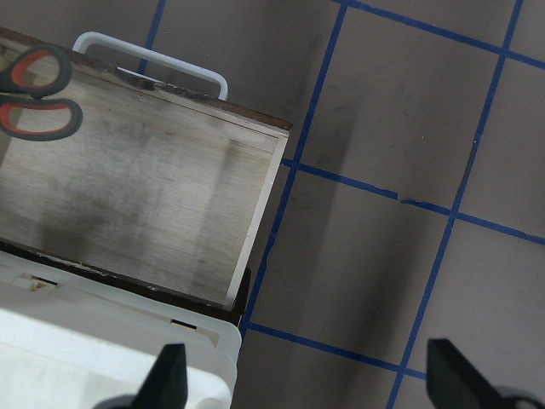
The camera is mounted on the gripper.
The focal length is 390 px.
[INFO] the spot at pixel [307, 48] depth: 55 centimeters
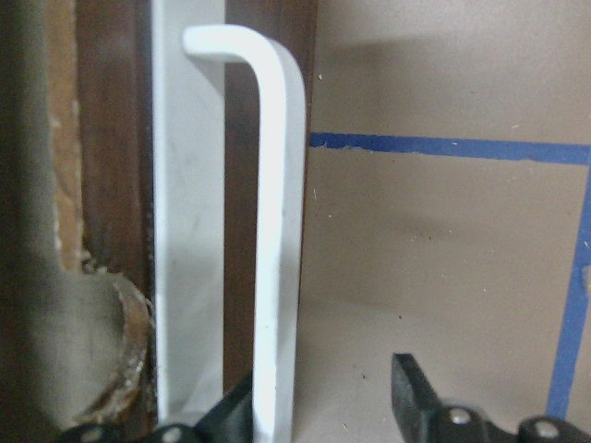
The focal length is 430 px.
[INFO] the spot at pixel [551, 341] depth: 23 centimeters
